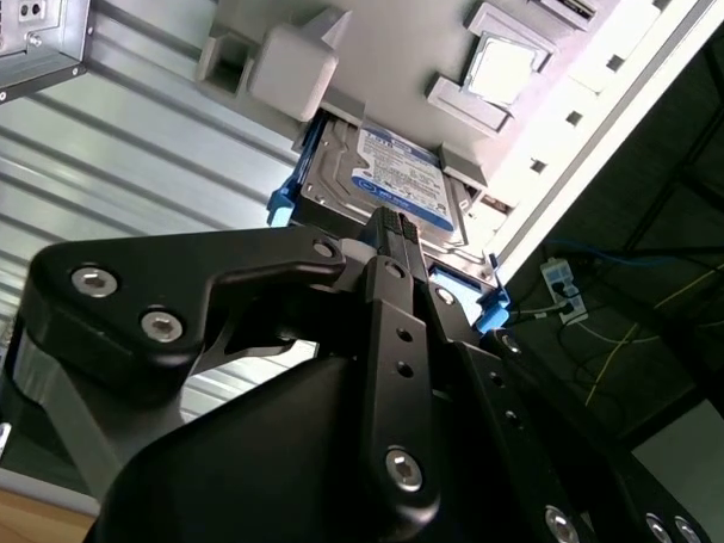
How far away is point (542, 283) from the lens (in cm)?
136.1

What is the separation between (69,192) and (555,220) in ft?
1.277

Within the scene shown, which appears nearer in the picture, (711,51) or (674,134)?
(711,51)

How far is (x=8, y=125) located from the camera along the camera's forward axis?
347 mm

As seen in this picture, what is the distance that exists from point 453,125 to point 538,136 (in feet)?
0.208

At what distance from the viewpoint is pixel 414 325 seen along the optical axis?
101 mm

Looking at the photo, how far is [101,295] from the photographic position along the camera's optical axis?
0.071 meters

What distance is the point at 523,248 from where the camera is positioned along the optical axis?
0.386 metres

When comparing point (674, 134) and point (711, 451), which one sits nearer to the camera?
point (674, 134)

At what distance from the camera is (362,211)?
0.211 m

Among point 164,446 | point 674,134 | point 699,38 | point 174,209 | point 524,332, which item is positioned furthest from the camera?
point 524,332

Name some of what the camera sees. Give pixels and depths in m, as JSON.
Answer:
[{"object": "small square silver processor chip", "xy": [501, 66], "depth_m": 0.293}, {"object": "disk", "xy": [388, 180], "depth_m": 0.252}]

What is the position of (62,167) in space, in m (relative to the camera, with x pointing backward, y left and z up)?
(-0.364, 0.235, 0.082)

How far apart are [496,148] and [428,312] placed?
25.0cm

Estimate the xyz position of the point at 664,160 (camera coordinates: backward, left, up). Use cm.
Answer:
(-114.3, -73.6, 27.0)

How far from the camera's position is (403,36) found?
299 millimetres

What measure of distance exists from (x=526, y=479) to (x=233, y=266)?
63mm

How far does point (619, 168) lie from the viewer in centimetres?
115.8
